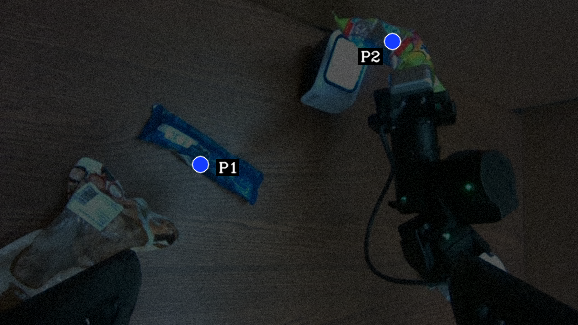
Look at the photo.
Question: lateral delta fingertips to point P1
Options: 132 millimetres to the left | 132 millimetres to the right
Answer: 132 millimetres to the left

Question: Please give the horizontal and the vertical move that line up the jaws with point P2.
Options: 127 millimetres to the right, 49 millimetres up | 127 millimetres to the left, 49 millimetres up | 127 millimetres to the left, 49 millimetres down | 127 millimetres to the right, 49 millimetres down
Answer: 127 millimetres to the right, 49 millimetres up

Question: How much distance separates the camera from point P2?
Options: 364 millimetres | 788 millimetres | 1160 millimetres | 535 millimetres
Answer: 364 millimetres

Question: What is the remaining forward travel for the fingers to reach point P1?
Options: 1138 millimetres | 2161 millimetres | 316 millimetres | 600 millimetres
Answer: 316 millimetres

